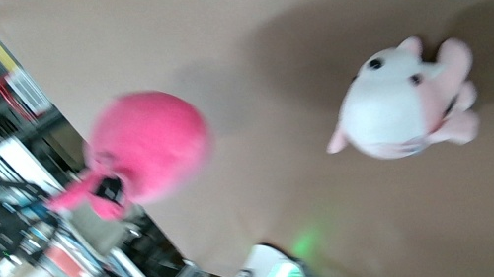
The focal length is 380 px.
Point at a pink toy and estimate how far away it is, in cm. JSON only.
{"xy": [407, 103], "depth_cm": 36.8}
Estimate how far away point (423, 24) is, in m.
0.451
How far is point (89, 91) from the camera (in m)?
1.101
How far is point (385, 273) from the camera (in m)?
0.847
